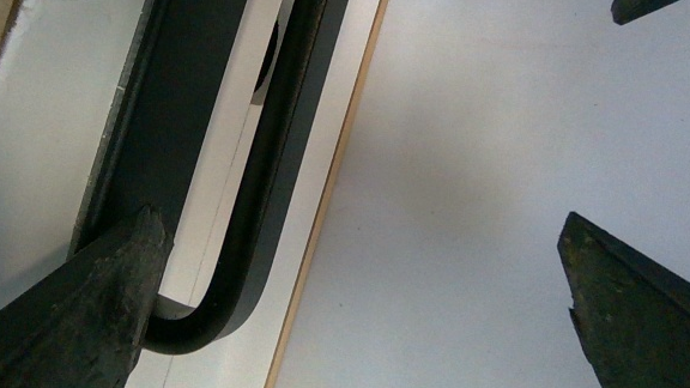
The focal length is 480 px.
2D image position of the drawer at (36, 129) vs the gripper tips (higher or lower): higher
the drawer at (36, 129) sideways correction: 5.6 centimetres left
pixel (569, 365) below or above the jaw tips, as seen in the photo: below
